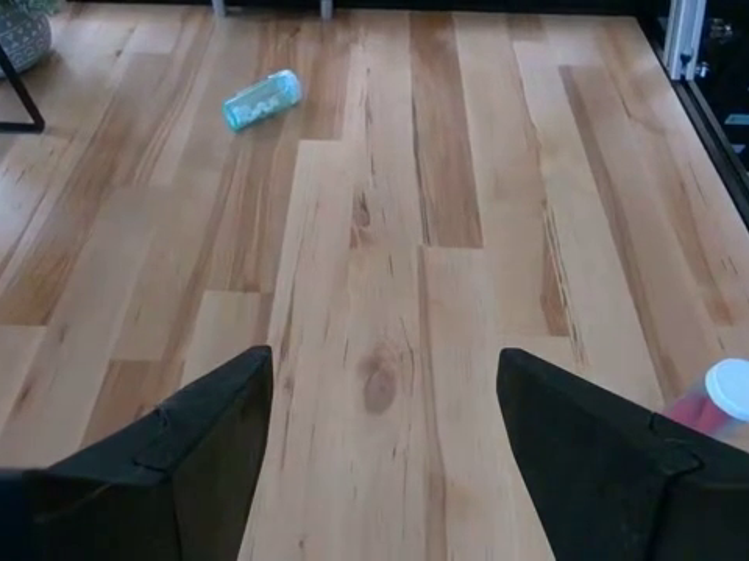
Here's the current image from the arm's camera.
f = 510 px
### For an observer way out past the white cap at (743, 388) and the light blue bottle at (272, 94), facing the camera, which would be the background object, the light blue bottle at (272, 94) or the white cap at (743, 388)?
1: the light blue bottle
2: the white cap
2

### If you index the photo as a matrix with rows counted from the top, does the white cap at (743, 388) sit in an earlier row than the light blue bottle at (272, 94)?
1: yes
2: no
2

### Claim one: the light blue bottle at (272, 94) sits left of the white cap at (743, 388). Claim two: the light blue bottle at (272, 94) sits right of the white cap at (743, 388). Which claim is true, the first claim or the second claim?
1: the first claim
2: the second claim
1

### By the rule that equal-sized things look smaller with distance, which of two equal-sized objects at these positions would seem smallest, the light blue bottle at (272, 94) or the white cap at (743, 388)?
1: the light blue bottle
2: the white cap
1

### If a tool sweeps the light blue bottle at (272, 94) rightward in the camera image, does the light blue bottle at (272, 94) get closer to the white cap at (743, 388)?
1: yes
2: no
1

